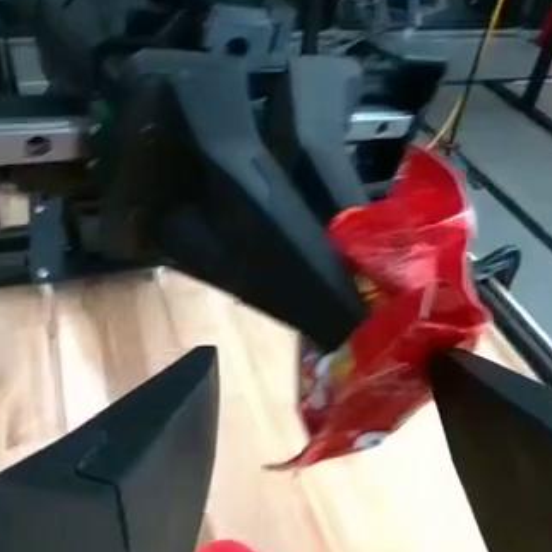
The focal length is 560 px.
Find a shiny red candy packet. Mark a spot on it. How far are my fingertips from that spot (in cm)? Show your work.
Where the fingertips would meet: pixel (338, 367), depth ≈ 10.9 cm
Shiny red candy packet: pixel (402, 237), depth ≈ 11.5 cm
Forward = object depth − fingertip depth = 11.5 − 10.9 = 0.6 cm
Right of the fingertips ≈ 1.4 cm
Down from the fingertips ≈ -2.6 cm
Distance = √(forward² + right² + down²) = √(0.6² + 1.4² + (-2.6)²) = 3.0 cm
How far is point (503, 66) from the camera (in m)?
3.729
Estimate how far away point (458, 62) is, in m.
3.528
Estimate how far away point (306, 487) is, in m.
0.408
